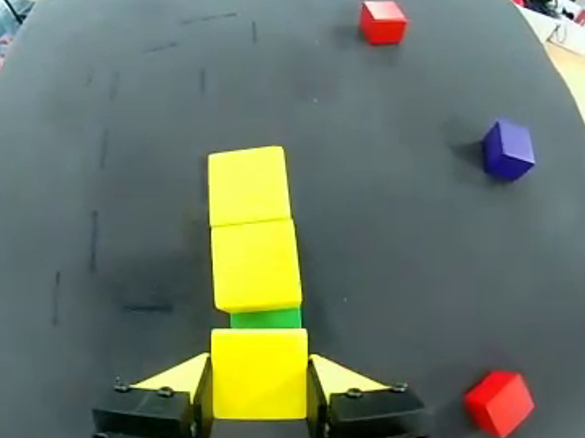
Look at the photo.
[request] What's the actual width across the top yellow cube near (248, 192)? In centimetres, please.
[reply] 3.0 centimetres.
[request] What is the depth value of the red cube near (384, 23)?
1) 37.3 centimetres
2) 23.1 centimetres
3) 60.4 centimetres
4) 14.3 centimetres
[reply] 2) 23.1 centimetres
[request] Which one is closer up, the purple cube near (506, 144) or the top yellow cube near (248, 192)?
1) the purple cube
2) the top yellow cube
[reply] 2) the top yellow cube
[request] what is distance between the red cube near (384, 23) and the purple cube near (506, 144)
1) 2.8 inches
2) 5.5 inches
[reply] 2) 5.5 inches
